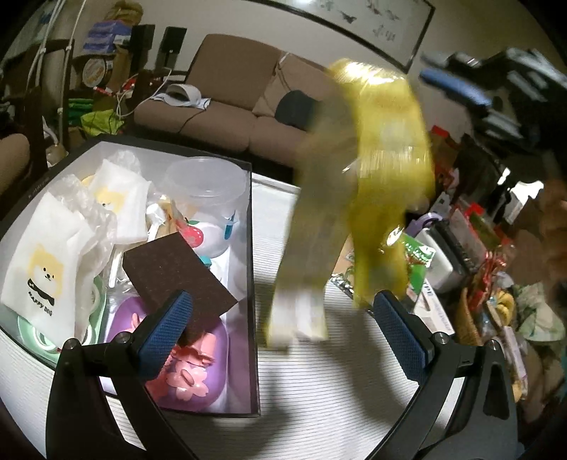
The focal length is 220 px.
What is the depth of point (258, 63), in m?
1.18
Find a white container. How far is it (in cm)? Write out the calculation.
Location: (207, 189)
Opposite edges: (183, 216), (247, 181)
Span in the image = sqrt((247 - 183)^2 + (216 - 181)^2) = 73 px
Physical span ≈ 9.5 cm
Distance from the camera = focal length * physical span / span in the image = 220 * 9.5 / 73 = 28.6 cm
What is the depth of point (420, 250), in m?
0.48
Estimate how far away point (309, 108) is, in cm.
125.0
